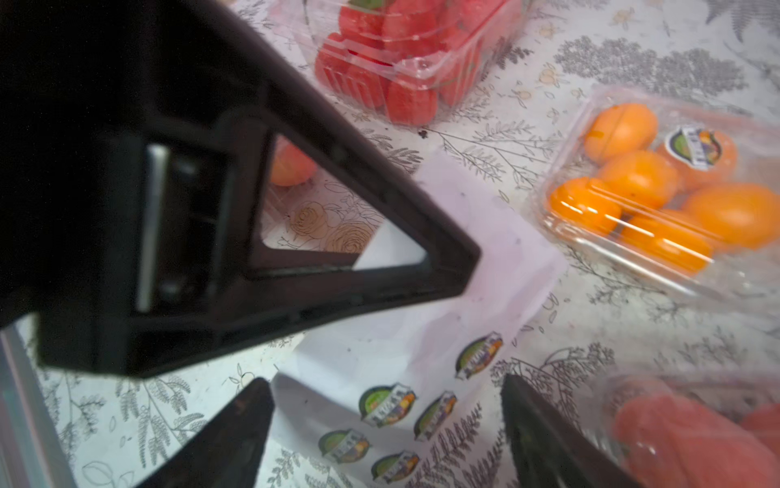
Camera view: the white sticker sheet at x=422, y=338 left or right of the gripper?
right
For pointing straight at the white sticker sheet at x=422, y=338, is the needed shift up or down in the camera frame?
up
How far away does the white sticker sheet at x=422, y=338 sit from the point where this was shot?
about 81 millimetres
